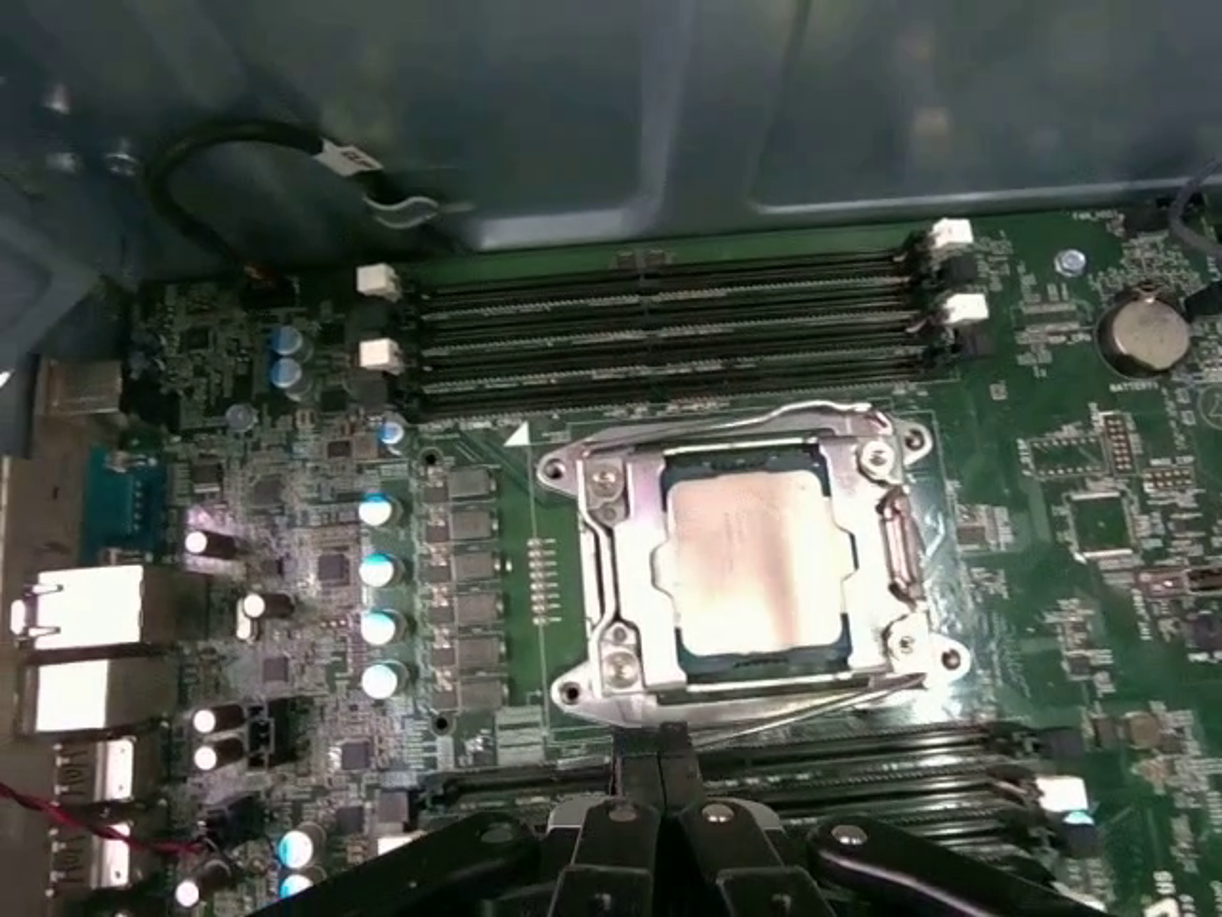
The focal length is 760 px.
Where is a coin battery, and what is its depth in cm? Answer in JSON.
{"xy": [1142, 329], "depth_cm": 19.9}
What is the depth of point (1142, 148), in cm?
19.0
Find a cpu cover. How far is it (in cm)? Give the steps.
Position in the image: (634, 621)
Edge pixels: (583, 589), (916, 542)
Span in pixels = √((916 - 583)² + (589 - 542)²) = 336 px
Real span ≈ 8.3 cm
Depth = focal length × real span / span in pixels = 760 × 8.3 / 336 = 18.8 cm
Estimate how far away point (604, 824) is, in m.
0.107
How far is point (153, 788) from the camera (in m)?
0.175
